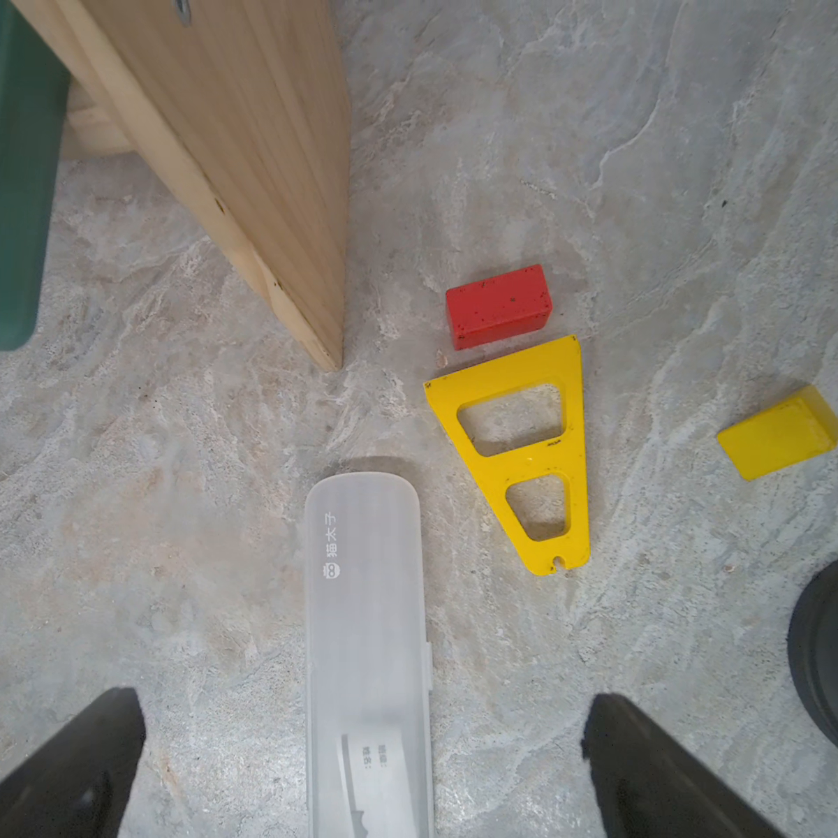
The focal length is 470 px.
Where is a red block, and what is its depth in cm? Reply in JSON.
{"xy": [504, 306], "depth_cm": 28.7}
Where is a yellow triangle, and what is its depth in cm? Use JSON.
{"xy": [551, 362], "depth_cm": 29.0}
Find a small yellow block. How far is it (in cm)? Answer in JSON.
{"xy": [793, 431], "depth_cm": 25.1}
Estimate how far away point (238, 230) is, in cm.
17.1
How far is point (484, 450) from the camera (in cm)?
30.3
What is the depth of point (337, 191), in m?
0.313
